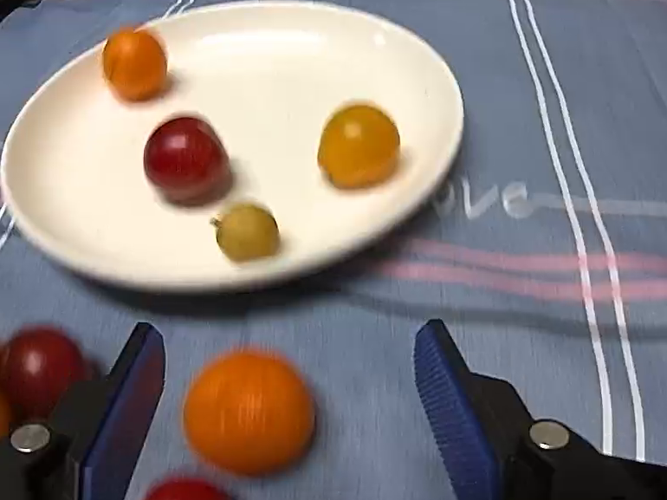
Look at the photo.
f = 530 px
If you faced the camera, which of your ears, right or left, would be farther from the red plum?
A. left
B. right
A.
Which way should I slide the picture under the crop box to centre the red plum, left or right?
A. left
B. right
B.
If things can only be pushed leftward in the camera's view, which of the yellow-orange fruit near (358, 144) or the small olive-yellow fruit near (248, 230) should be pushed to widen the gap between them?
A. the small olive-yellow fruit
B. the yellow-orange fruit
A.
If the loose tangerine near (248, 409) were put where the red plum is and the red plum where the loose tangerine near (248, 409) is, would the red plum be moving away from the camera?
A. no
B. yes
A.
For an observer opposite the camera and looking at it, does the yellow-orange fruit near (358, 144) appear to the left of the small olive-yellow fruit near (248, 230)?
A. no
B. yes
B.
